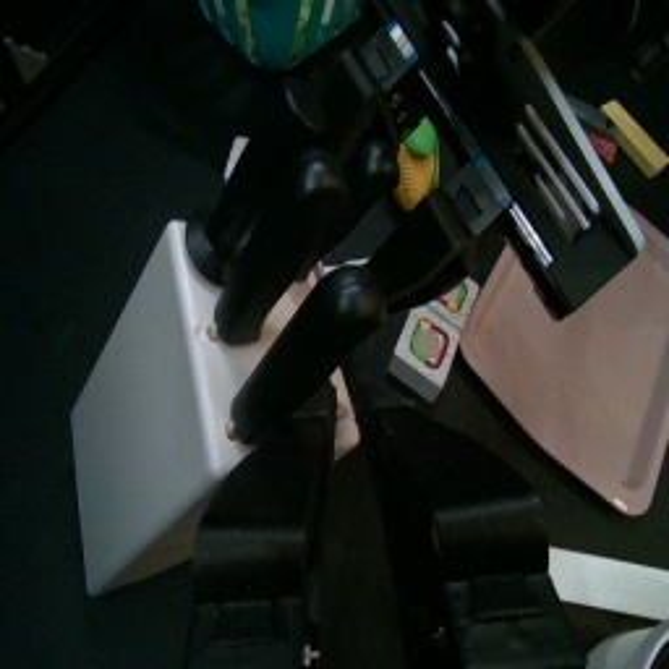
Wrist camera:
Depth to the surface at (479, 351), please. Roughly is fine.
28 cm.

How far away does the surface at (40, 463) sit from the point where this was shot? Roughly is fine.
21 cm.

how far is the surface at (479, 351) from the surface at (145, 602) in real life
Roughly is fine.
23 cm.

Let me know the depth of the surface at (43, 267). Roughly is fine.
25 cm.

What's the spatial distance between the surface at (134, 43) and the surface at (90, 92)? Roughly is fine.
5 cm.

In this picture, how far from the camera is the surface at (90, 92)? Roughly is fine.
30 cm.

